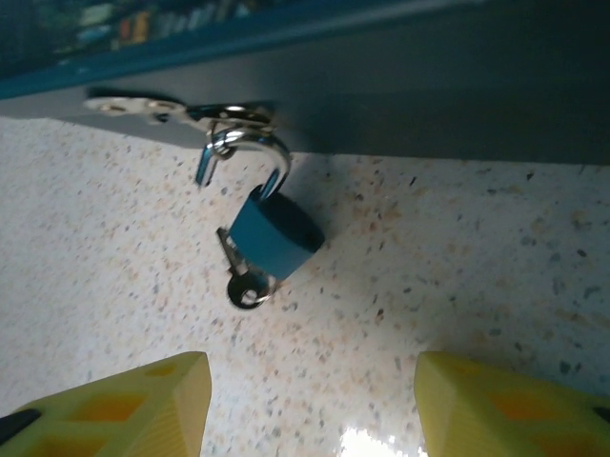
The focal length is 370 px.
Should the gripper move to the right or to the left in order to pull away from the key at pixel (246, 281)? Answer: Right
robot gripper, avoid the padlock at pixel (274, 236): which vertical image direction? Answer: Down
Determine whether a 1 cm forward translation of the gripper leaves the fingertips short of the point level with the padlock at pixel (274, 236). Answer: Yes
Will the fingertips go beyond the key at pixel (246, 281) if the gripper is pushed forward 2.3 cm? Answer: No
